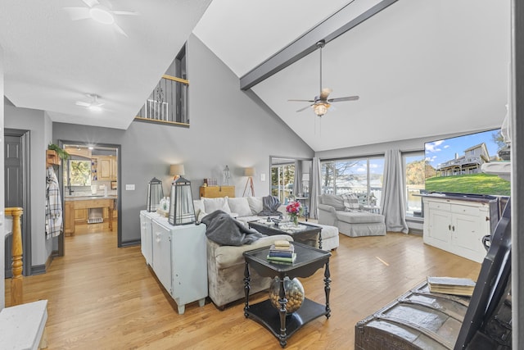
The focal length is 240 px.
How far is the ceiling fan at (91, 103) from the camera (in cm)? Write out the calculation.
Edge pixels: (76, 101), (102, 109)
True size ≈ 33.6 cm
Size in pixels = √((102 - 76)² + (109 - 101)²) = 27 px
Distance = focal length · true size / size in pixels = 240 · 33.6 / 27 = 298.7 cm
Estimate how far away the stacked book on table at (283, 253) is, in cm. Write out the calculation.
Edge pixels: (266, 255), (296, 255)
True size ≈ 25.8 cm
Size in pixels = 296 - 266 = 30 px
Distance = focal length · true size / size in pixels = 240 · 25.8 / 30 = 206.4 cm
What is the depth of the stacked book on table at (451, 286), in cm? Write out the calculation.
Edge pixels: (427, 281), (475, 286)
True size ≈ 27.5 cm
Size in pixels = √((475 - 427)² + (286 - 281)²) = 48 px
Distance = focal length · true size / size in pixels = 240 · 27.5 / 48 = 137.5 cm
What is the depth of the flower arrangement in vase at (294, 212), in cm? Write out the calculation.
Edge pixels: (298, 201), (294, 225)
True size ≈ 38.0 cm
Size in pixels = √((298 - 294)² + (225 - 201)²) = 24 px
Distance = focal length · true size / size in pixels = 240 · 38.0 / 24 = 380.0 cm
